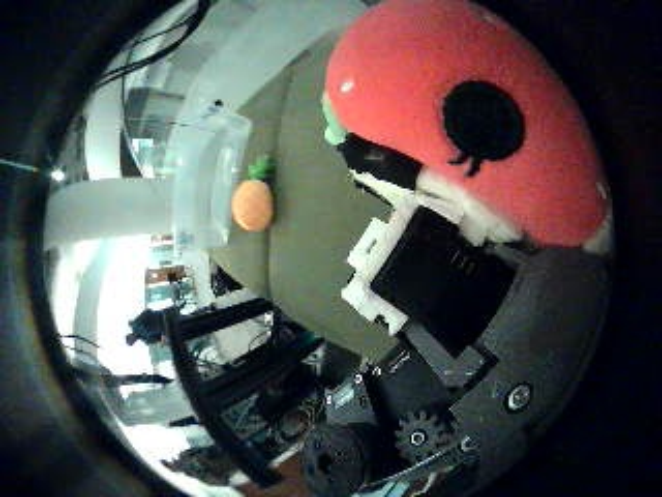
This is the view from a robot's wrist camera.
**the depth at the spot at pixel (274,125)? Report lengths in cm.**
32.6

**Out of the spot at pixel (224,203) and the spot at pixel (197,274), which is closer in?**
spot at pixel (224,203)

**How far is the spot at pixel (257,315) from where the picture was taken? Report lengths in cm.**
48.4

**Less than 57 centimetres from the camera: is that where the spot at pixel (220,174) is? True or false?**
True.

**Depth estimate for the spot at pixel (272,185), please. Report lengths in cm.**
33.5

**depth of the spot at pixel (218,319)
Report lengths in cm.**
36.9

